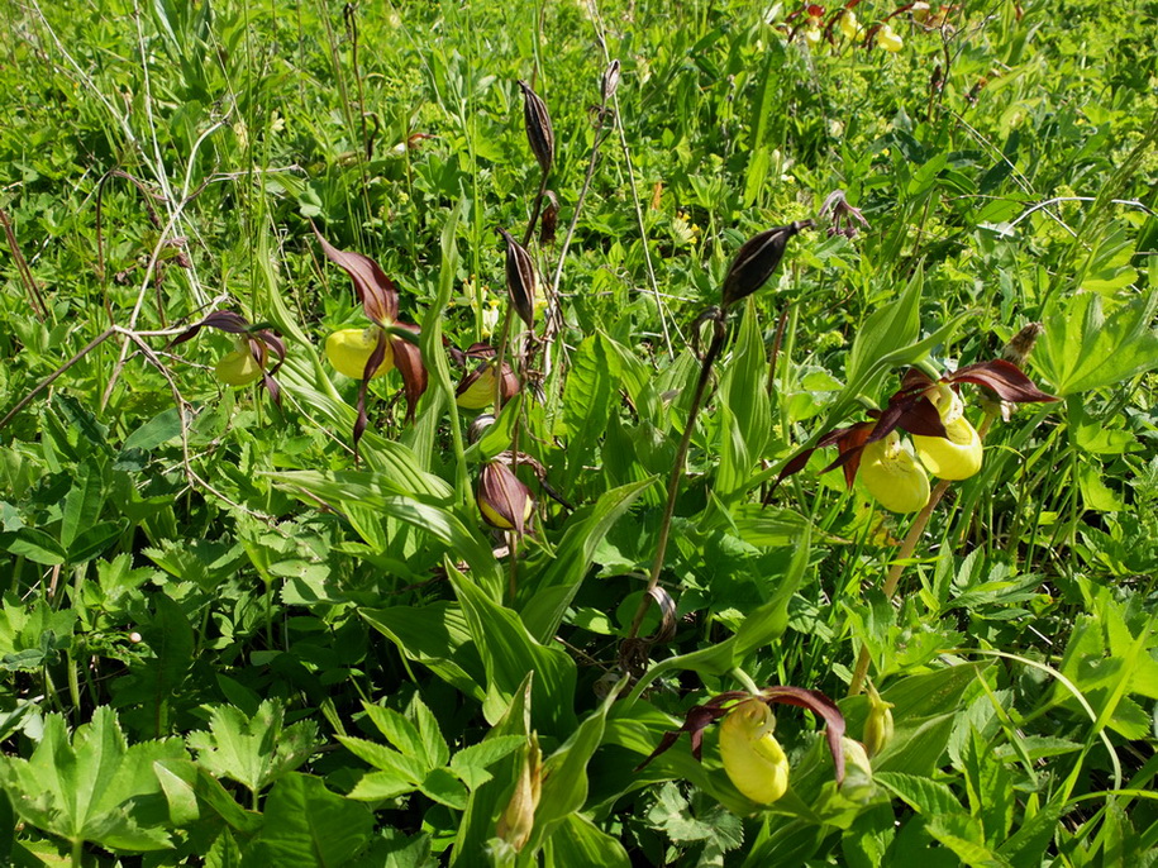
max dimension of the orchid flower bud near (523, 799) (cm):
3.2
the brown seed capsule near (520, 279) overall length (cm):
3.4
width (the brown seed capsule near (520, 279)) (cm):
1.1
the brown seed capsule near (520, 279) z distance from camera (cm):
38.7
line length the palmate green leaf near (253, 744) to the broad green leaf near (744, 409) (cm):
23.0
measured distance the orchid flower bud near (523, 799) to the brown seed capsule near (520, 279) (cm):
16.7
